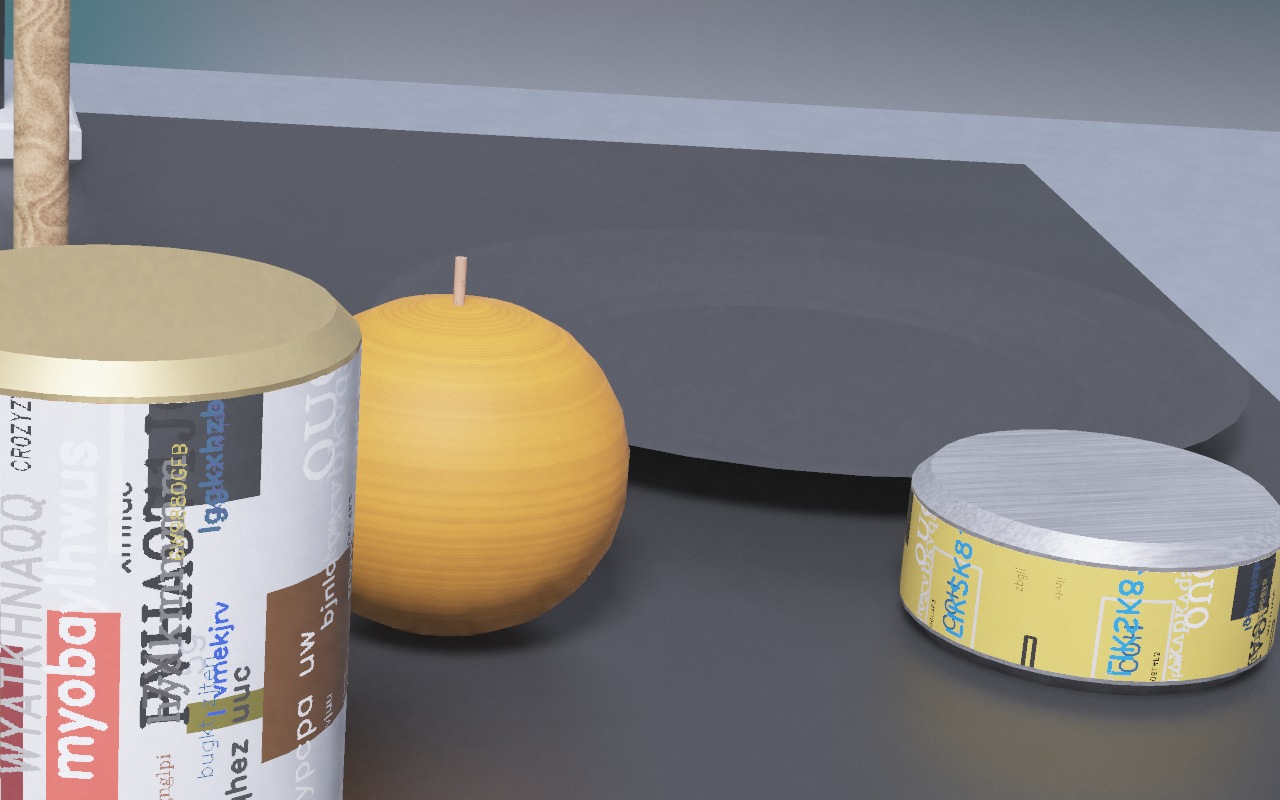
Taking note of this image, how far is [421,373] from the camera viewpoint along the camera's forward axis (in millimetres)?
524

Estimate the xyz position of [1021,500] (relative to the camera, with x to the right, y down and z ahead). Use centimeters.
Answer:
(8.4, 2.2, 56.4)

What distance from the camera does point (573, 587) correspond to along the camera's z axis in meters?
0.55

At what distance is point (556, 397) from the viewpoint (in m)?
0.53

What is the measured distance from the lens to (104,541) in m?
0.36

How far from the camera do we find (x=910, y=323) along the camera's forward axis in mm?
819

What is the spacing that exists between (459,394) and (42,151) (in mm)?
116

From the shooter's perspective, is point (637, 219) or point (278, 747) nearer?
point (278, 747)

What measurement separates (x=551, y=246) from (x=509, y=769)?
362 millimetres

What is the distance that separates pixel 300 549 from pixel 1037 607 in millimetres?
216

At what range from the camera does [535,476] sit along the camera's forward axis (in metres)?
0.52

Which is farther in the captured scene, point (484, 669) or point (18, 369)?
point (484, 669)

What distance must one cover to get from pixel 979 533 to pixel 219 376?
9.19 inches

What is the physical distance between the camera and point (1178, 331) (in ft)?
2.59

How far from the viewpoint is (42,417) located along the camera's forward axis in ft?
1.17

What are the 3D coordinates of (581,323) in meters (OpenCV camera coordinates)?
(-0.018, -0.023, 0.790)

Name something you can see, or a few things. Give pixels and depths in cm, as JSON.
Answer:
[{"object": "can", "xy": [1092, 561], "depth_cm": 54.2}]

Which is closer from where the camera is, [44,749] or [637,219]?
[44,749]
